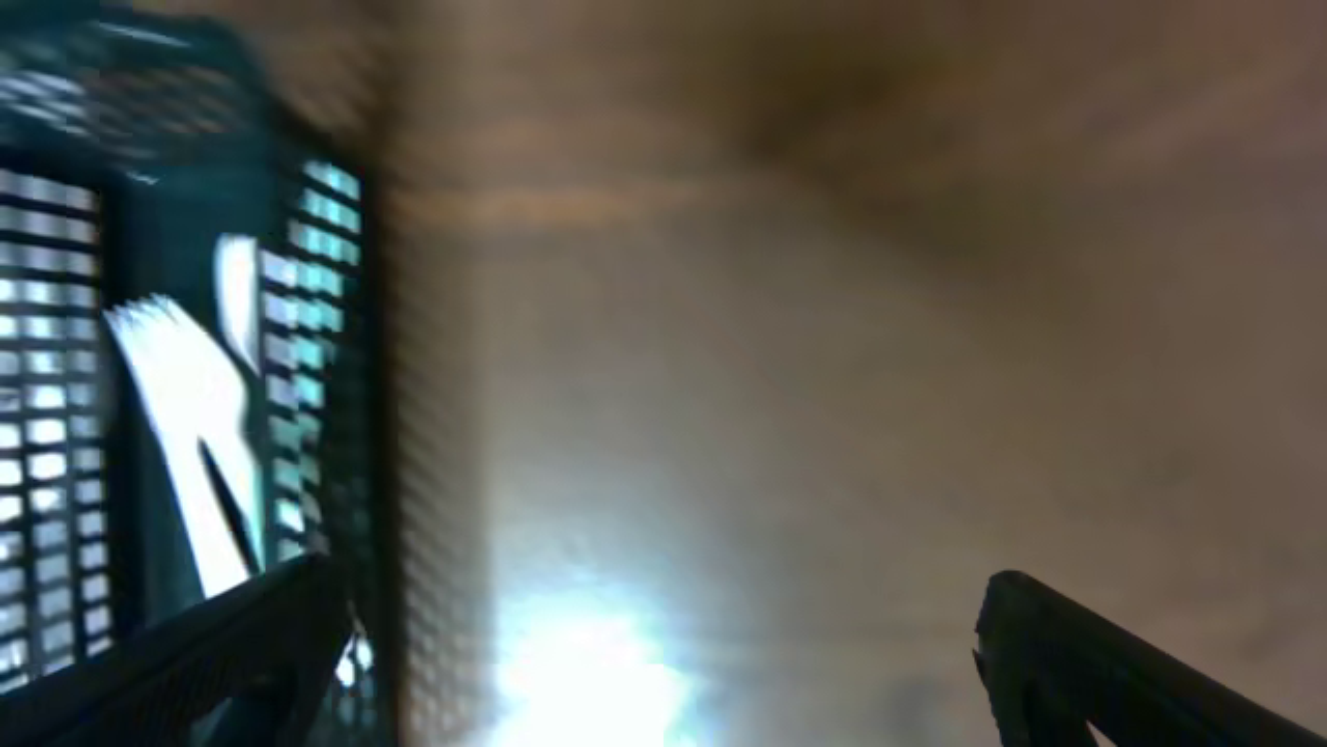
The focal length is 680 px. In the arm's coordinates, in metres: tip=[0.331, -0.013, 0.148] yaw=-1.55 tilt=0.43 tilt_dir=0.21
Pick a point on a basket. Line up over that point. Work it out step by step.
Basket: at (312, 291)
Spot straight below the gripper: (695, 461)
Gap right in the image ≈ -0.144 m
Gap up in the image ≈ 0.063 m
Image right, in the arm's axes = (cos(yaw), sin(yaw)) = (cos(-1.55), sin(-1.55)) = (0.021, -1.000)
Image up, in the arm's axes = (-sin(yaw), cos(yaw)) = (1.000, 0.021)
Move = gap right · image right + gap up · image up = -0.144 · (0.021, -1.000) + 0.063 · (1.000, 0.021) = (0.060, 0.145) m
Goal = tip + move = (0.331, -0.013) + (0.060, 0.145) = (0.391, 0.132) m
Distance to move = √(0.060² + 0.145²) = 0.157 m
Lined up already (within 0.02 m)? 0.157 ≥ 0.02, so no
